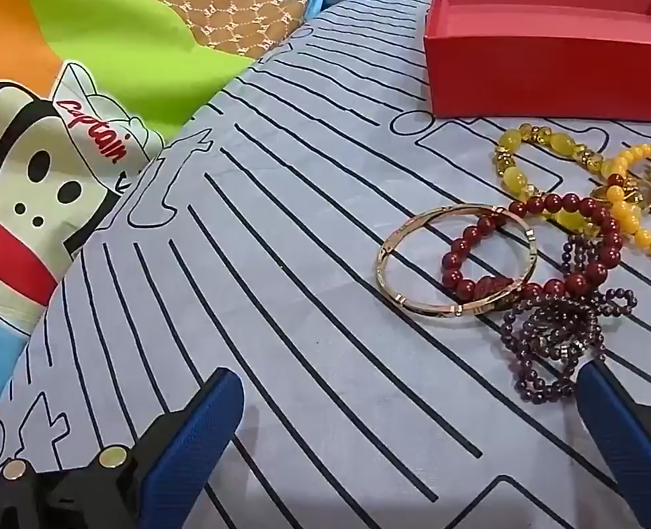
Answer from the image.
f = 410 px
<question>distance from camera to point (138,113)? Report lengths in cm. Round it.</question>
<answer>about 33 cm</answer>
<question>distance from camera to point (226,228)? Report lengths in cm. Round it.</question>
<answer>about 20 cm</answer>
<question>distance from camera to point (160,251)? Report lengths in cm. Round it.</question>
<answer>about 21 cm</answer>
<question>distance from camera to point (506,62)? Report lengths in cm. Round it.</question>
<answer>about 17 cm</answer>
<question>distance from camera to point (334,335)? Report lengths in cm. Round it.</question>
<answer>about 15 cm</answer>
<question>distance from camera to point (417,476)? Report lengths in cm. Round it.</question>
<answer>about 11 cm</answer>
